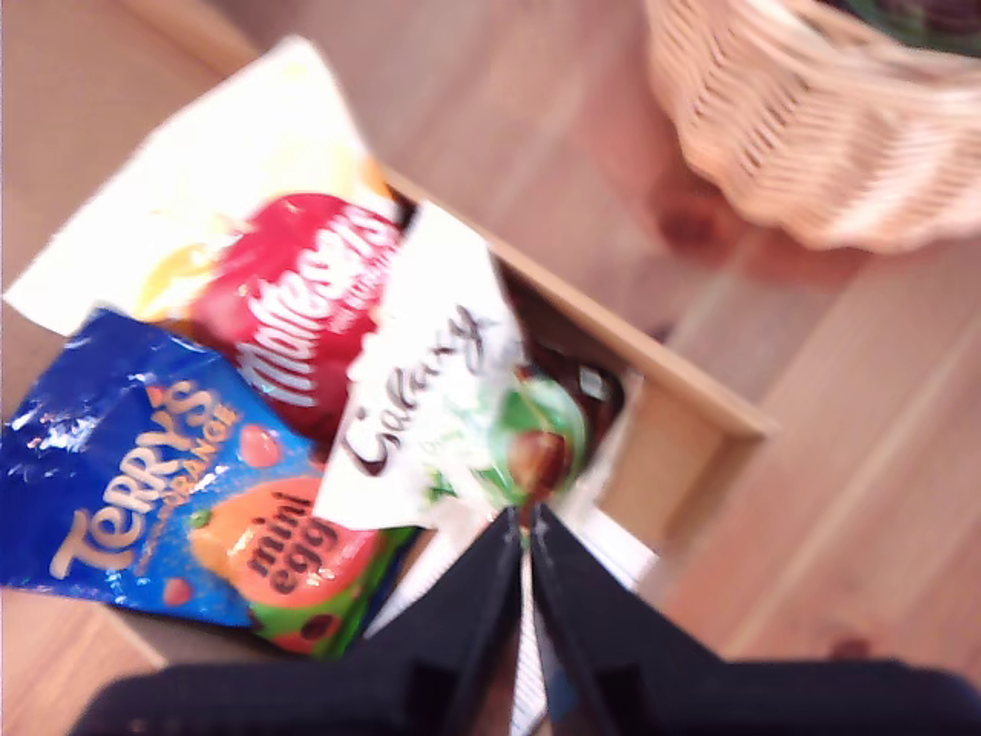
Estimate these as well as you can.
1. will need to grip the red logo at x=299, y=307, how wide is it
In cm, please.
about 5.7 cm
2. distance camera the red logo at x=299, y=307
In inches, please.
about 10.0 in
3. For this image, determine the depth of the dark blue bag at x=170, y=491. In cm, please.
about 26.1 cm
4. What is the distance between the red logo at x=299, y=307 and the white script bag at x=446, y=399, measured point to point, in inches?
about 2.5 in
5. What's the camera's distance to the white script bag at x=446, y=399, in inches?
about 9.7 in
